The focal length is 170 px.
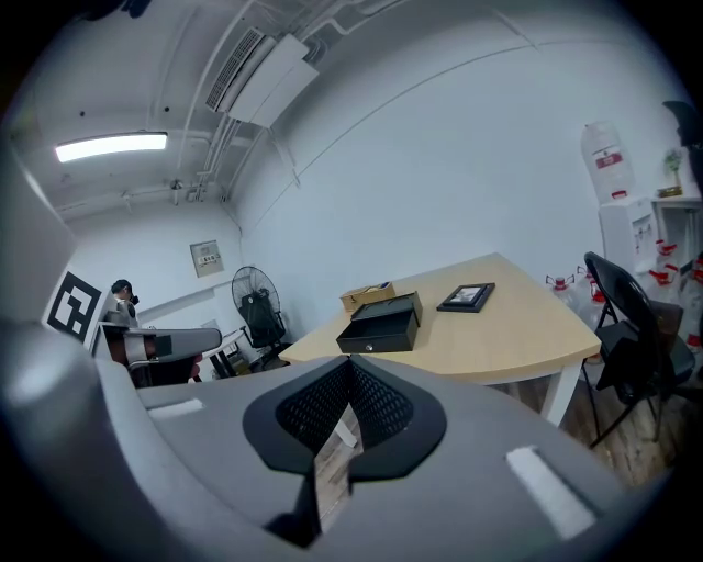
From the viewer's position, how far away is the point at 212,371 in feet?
5.49

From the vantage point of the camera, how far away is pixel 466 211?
92.6cm

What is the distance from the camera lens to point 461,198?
0.92 meters

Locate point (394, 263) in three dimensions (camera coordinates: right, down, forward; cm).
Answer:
(33.5, -9.9, 129.7)

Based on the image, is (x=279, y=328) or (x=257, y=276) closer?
(x=257, y=276)

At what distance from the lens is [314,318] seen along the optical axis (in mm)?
2034

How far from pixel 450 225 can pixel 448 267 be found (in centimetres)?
28.5

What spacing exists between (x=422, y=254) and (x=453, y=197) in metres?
0.45

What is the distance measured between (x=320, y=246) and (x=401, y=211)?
880mm

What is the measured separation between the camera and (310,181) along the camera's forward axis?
1525 millimetres

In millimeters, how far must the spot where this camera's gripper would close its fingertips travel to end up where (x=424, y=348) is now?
360

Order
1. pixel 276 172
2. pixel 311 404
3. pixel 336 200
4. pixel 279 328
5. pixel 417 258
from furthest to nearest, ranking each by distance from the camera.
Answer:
pixel 279 328 > pixel 276 172 > pixel 336 200 > pixel 417 258 > pixel 311 404

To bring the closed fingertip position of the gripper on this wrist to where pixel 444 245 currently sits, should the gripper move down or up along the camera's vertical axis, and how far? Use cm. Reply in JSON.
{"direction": "up", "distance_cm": 26.9}

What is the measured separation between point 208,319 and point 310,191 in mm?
2319

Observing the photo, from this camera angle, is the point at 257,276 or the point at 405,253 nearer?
the point at 405,253

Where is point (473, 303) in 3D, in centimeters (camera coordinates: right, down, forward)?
(37.5, 8.4, 44.5)

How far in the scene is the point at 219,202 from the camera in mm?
2387

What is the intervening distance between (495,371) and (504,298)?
305 millimetres

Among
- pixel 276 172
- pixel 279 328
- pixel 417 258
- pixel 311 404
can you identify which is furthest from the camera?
pixel 279 328

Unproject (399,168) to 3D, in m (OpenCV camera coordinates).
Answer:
(0.341, -0.794, 1.072)

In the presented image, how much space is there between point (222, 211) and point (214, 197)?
32.7 centimetres

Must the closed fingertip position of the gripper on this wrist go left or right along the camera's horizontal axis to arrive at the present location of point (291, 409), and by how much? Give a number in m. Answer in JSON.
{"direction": "left", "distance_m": 0.018}

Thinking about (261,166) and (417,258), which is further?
(261,166)

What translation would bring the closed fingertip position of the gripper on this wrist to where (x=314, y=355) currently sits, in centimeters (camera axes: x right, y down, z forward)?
(-13.3, 23.8, 46.4)

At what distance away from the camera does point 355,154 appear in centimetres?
120.8

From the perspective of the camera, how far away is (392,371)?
0.08m

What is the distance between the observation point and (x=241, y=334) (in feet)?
4.86
